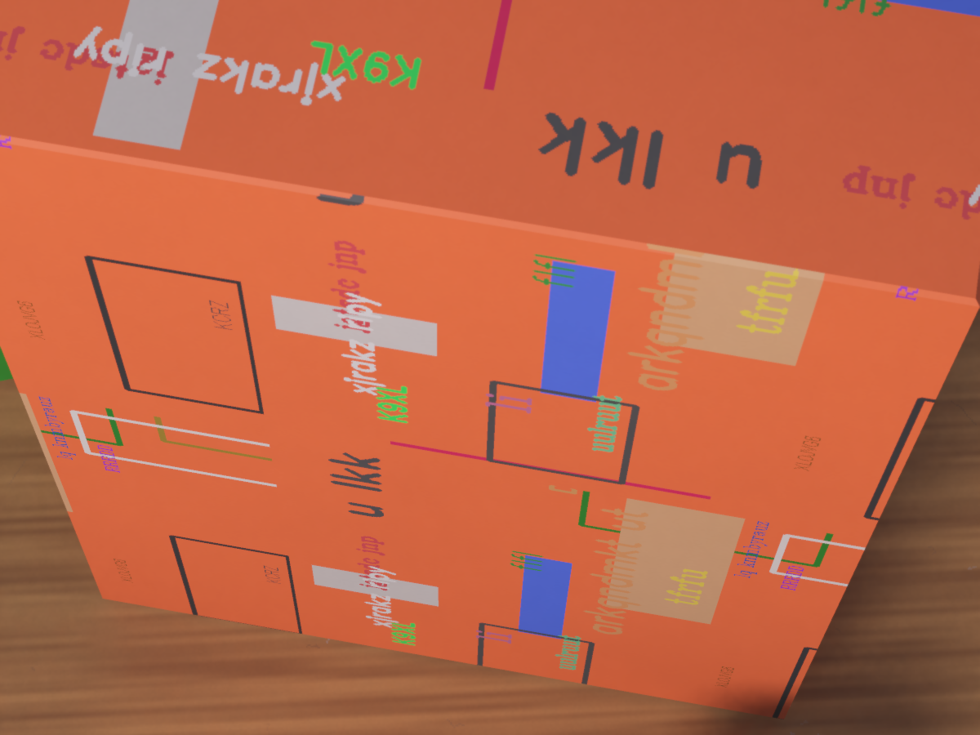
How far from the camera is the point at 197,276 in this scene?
0.392 metres

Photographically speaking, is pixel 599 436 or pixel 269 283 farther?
pixel 599 436

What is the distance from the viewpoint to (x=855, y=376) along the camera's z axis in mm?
382

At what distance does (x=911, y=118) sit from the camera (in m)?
0.364

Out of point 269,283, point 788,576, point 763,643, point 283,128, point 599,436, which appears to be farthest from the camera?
point 763,643

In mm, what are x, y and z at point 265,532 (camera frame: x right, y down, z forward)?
(-45, 33, 501)

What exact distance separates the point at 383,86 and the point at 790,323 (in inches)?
2.73

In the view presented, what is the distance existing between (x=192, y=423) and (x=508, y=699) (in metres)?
0.137

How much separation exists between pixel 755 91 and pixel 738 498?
9.6cm

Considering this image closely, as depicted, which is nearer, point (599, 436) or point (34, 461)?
point (599, 436)

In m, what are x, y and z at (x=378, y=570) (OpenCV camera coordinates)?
(-0.023, 0.042, 0.510)

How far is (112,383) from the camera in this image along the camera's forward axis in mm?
441

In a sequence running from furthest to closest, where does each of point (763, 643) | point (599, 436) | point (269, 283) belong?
point (763, 643) > point (599, 436) > point (269, 283)

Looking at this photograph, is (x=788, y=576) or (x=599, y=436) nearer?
(x=599, y=436)

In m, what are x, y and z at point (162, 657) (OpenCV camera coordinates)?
(-0.074, 0.065, 0.560)

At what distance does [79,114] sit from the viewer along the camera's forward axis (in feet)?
1.188

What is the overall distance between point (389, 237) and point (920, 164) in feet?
0.256

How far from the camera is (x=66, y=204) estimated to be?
37.6cm

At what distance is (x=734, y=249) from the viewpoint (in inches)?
13.99

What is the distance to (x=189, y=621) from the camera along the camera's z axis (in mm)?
563

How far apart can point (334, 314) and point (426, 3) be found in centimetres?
5.4

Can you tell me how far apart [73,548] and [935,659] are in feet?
0.648

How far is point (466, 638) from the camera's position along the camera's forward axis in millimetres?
542
